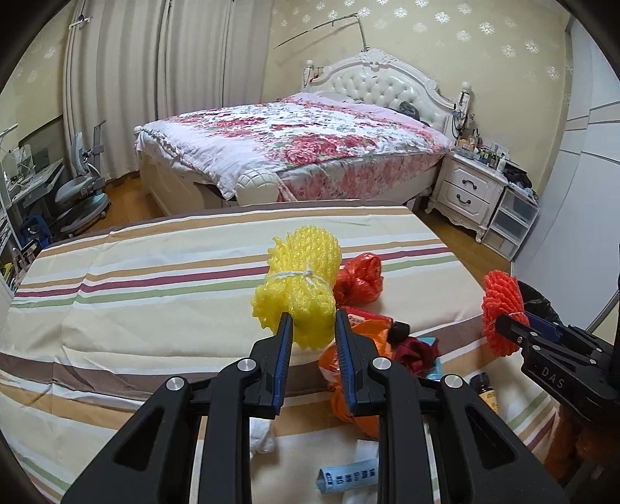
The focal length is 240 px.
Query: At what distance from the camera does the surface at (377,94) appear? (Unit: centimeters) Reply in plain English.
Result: From the lens, the surface at (377,94) is about 184.7 cm away.
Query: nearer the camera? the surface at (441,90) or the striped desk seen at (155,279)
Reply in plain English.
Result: Looking at the surface at (441,90) and the striped desk seen at (155,279), the camera sits closer to the striped desk seen at (155,279).
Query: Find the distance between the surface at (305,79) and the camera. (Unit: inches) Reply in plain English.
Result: Along the camera's viewing axis, the surface at (305,79) is 89.8 in out.
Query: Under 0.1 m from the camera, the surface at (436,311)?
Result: no
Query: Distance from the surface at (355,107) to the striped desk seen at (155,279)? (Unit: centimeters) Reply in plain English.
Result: The surface at (355,107) lies at a distance from the striped desk seen at (155,279) of about 205.3 cm.
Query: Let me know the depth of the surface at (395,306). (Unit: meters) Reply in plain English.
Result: Looking through the camera, the surface at (395,306) is about 0.244 m away.
